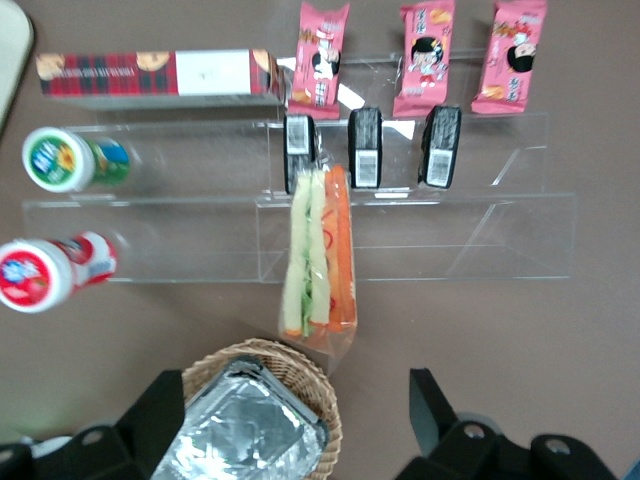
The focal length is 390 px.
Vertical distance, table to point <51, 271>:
233 mm.
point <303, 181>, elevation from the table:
171 mm.
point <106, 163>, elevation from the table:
134 mm.
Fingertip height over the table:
360 mm.
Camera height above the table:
505 mm.
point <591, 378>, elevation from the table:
0 mm.
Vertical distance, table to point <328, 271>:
226 mm.
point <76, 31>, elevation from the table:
0 mm.
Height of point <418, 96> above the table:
67 mm.
